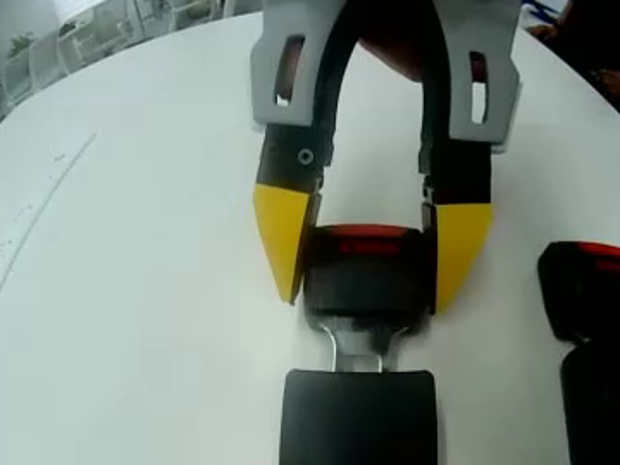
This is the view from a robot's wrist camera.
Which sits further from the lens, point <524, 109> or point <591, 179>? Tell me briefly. Farther: point <524, 109>
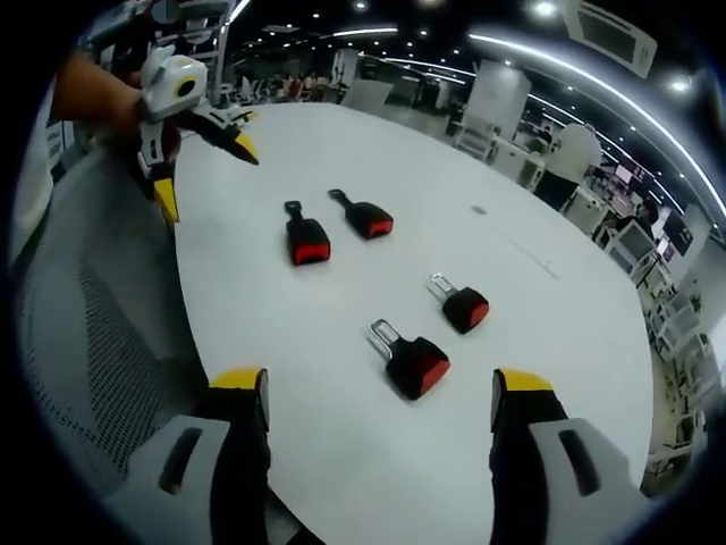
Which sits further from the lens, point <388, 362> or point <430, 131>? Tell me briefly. Farther: point <430, 131>
